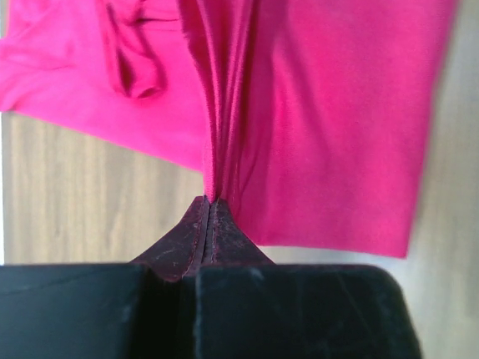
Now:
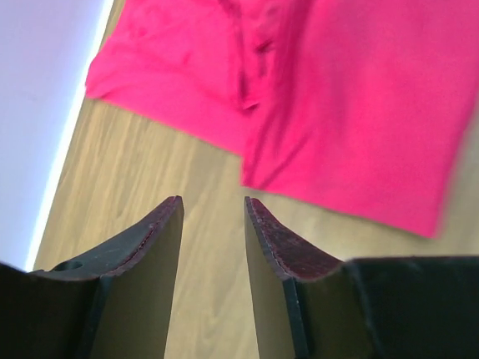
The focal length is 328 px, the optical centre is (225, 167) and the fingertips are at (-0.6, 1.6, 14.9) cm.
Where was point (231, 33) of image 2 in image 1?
[101, 8]
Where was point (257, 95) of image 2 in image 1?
[145, 79]
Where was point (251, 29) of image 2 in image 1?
out of view
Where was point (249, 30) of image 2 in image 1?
[116, 0]
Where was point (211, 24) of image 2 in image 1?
[83, 1]
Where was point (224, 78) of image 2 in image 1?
[103, 64]
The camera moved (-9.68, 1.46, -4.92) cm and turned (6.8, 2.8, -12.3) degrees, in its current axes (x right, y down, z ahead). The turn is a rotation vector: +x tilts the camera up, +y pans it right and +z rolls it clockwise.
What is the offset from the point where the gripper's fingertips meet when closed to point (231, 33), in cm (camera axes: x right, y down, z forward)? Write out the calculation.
Match in image 1: (101, 8)
Lens distortion: small
With the camera's turn undone = (101, 8) rotated by (-6.8, -2.8, 12.3) degrees = (121, 28)
Shift in x = 121 - 231 = -110 px
Pixels from centre = 121 - 225 = -104 px
Depth = (focal length * move right - pixels from centre * move ahead) / shift = (328 * (-9.68) - (-104) * (-4.92)) / (-110) = (-3175.04 - 511.68) / (-110) = -3686.72 / (-110) = 33.5 cm
Right of the camera = (x - centre x) * depth / focal length = (231 - 225) * 33.5 / 328 = 0.6 cm
Down from the camera = (y - centre y) * depth / focal length = (33 - 167) * 33.5 / 328 = -13.7 cm
Offset = (right, down, depth) - fingertips = (0.6, -13.7, 33.5) - (-0.6, 1.6, 14.9) = (1.2, -15.3, 18.6) cm
If I closed now, would that point be between the fingertips? no
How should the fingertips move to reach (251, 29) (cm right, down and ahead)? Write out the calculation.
Match in image 1: out of view, so can't triangulate
Depth by eye ~ 32.6 cm
Right of the camera = (x - centre x) * depth / focal length = (251 - 225) * 32.6 / 328 = 2.6 cm
Down from the camera = (y - centre y) * depth / focal length = (29 - 167) * 32.6 / 328 = -13.7 cm
Offset = (right, down, depth) - fingertips = (2.6, -13.7, 32.6) - (-0.6, 1.6, 14.9) = (3.2, -15.3, 17.7) cm
If I closed now, would that point be between the fingertips? no
